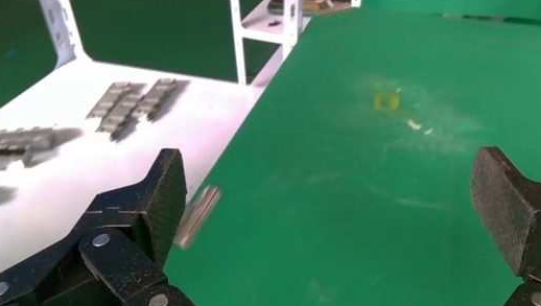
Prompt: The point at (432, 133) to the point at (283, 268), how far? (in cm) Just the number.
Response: 27.0

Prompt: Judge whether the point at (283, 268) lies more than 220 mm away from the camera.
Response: Yes

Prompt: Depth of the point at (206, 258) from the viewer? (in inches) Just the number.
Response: 17.2

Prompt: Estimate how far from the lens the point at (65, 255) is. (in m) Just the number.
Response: 0.109

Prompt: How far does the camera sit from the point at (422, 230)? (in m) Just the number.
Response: 0.451

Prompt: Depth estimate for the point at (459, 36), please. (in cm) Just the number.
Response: 74.9

